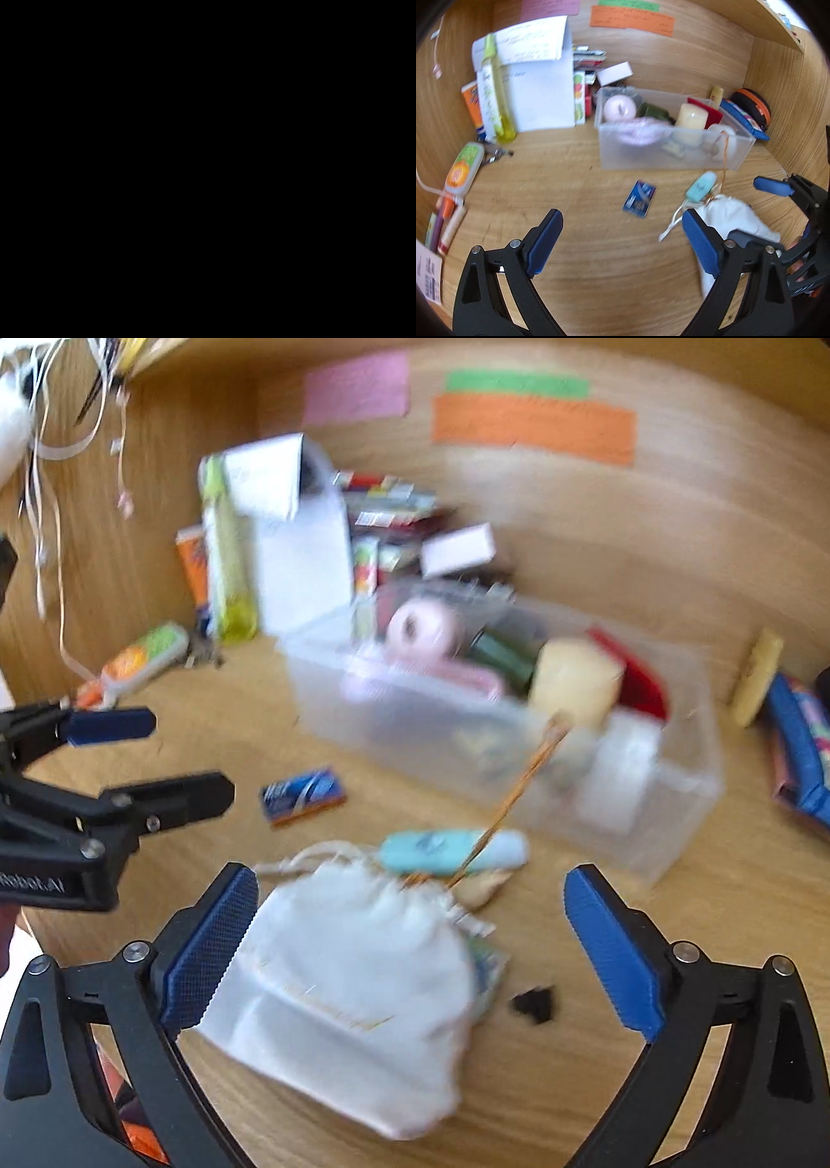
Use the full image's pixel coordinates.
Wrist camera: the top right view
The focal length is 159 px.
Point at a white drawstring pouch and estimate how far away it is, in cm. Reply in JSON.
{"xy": [734, 214], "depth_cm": 13.3}
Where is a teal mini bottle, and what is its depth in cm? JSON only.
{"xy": [700, 186], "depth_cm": 19.9}
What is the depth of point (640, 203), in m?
0.18
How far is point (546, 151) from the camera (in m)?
0.24
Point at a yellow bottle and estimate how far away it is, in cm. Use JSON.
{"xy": [501, 113], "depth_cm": 21.8}
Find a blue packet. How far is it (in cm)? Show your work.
Pixel: (640, 198)
Edges: (629, 194), (650, 203)
Apparent size = √((650 − 629)² + (203 − 194)²) = 23 px
Real size ≈ 2.8 cm
Distance = focal length × real size / apparent size = 159 × 2.8 / 23 = 19.4 cm
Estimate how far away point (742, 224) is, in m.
0.12
